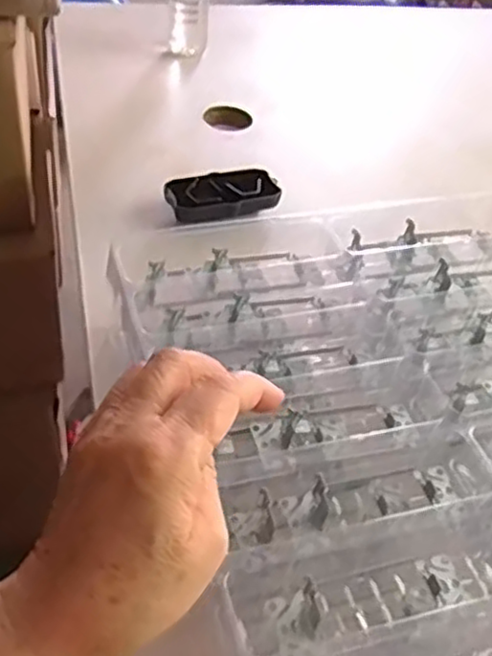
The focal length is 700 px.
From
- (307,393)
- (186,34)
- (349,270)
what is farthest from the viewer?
(186,34)

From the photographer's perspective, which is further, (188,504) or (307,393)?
(307,393)

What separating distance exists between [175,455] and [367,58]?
85.6cm

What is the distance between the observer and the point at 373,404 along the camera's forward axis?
0.456 meters

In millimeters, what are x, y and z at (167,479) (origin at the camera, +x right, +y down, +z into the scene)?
(-31, 59, 272)

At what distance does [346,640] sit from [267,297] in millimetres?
253

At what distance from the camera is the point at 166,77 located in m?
0.906

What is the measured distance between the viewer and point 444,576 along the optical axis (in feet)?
1.221

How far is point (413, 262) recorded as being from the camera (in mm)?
558

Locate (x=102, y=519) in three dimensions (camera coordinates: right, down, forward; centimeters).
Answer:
(-5.6, 7.5, 27.1)

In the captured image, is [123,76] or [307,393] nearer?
[307,393]

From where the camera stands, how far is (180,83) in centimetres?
89.7

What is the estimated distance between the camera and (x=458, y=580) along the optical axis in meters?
0.371

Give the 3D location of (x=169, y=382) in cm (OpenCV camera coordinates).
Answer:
(-3.4, 2.5, 31.2)

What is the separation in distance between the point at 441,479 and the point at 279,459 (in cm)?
9.6

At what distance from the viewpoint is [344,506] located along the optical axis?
40.2 centimetres

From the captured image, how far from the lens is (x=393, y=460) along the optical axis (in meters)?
0.423

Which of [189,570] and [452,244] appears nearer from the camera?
[189,570]

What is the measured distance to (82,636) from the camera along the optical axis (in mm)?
259

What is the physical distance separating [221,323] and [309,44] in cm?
65.4

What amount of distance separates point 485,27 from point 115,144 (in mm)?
653

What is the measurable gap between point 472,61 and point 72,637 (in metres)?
0.981

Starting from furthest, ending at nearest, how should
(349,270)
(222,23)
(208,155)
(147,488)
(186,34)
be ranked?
(222,23)
(186,34)
(208,155)
(349,270)
(147,488)
